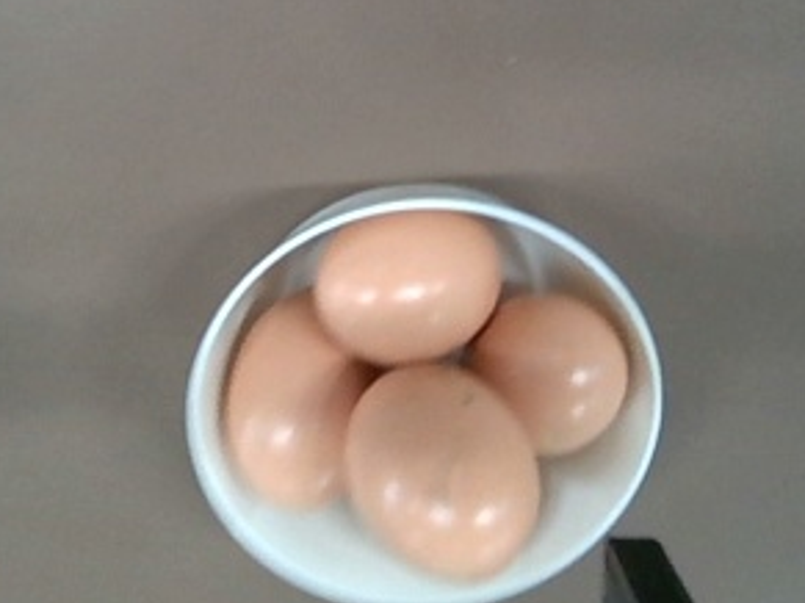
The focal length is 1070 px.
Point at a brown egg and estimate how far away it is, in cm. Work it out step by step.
Pixel: (438, 457)
Endpoints: (442, 366), (442, 573)
Size in the image = 573 - 366 = 207 px
Actual size ≈ 4.7 cm
Distance from the camera = focal length * actual size / size in the image = 1070 * 4.7 / 207 = 24.3 cm
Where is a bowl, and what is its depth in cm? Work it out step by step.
Pixel: (322, 551)
Endpoints: (270, 252), (578, 560)
Size in the image = sqrt((578 - 270)^2 + (560 - 252)^2) = 436 px
Actual size ≈ 11.6 cm
Distance from the camera = focal length * actual size / size in the image = 1070 * 11.6 / 436 = 28.5 cm
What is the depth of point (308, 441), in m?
0.267
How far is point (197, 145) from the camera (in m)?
0.294
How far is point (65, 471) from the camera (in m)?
0.327
